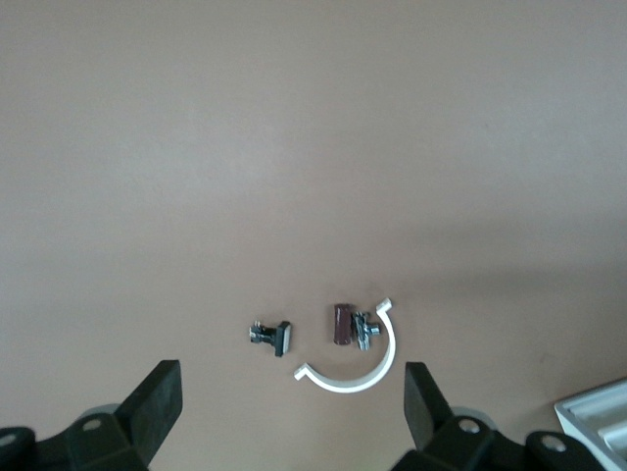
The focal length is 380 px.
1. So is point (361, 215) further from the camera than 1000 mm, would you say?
no
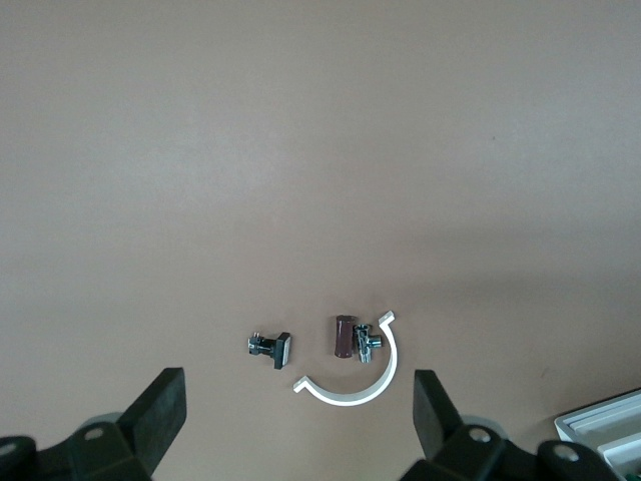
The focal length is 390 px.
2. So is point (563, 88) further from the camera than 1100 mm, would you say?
no
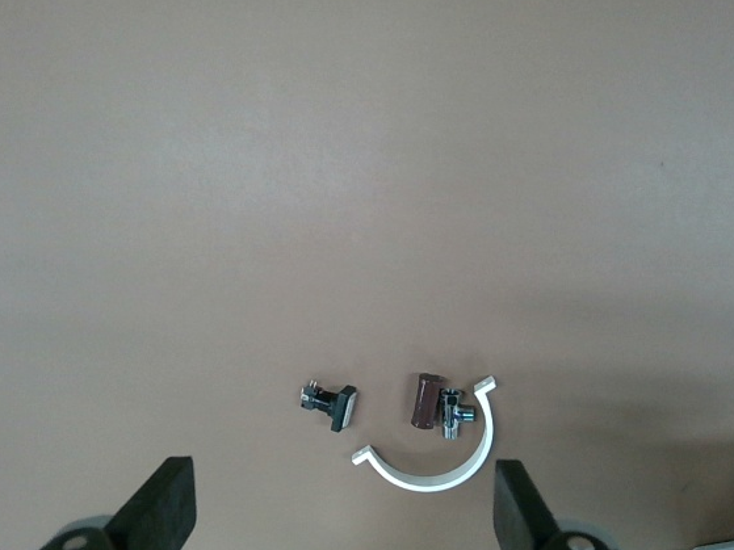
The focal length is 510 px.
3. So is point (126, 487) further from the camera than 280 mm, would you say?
yes
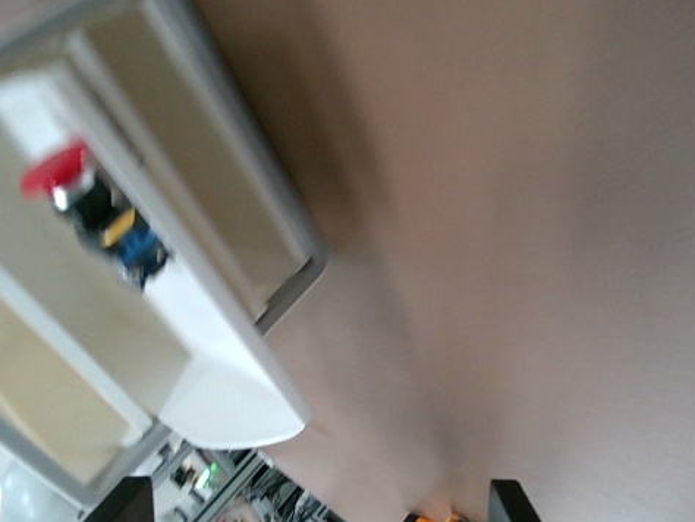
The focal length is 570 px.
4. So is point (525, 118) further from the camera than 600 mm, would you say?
no
